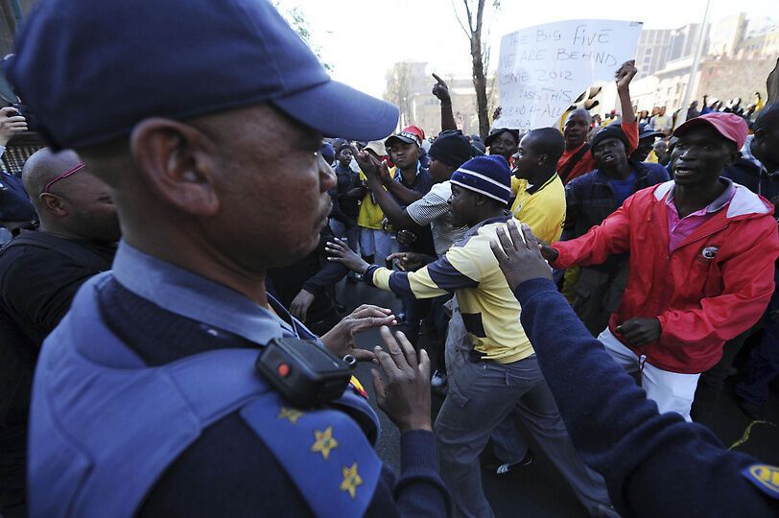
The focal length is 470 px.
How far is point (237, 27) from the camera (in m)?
0.652
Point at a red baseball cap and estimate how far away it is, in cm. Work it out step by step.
Position in the image: (719, 125)
Opposite edges: (676, 128), (748, 129)
Span in pixels = sqrt((748 - 676)**2 + (129 - 128)**2) = 72 px
True span ~ 23.6 cm
Depth = focal length * true span / span in pixels = 470 * 23.6 / 72 = 154.1 cm
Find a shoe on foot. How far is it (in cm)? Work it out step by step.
Position in the image: (511, 466)
Opposite edges: (492, 471), (532, 458)
Span in pixels = sqrt((532 - 492)**2 + (471 - 458)**2) = 42 px
True span ~ 17.2 cm
Depth = focal length * true span / span in pixels = 470 * 17.2 / 42 = 192.5 cm
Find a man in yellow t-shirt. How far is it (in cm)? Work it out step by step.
Position in the image: (548, 228)
Opposite edges: (505, 473), (545, 128)
Span in pixels = sqrt((545 - 505)**2 + (473 - 128)**2) = 347 px
True span ~ 164.1 cm
Depth = focal length * true span / span in pixels = 470 * 164.1 / 347 = 222.3 cm
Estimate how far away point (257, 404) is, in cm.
64.0
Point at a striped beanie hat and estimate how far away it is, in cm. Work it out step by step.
Position in the image: (485, 176)
Opposite edges: (455, 171), (510, 182)
Span in pixels = sqrt((510 - 455)**2 + (182 - 171)**2) = 56 px
True span ~ 19.8 cm
Depth = focal length * true span / span in pixels = 470 * 19.8 / 56 = 166.2 cm
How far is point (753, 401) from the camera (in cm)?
224.6
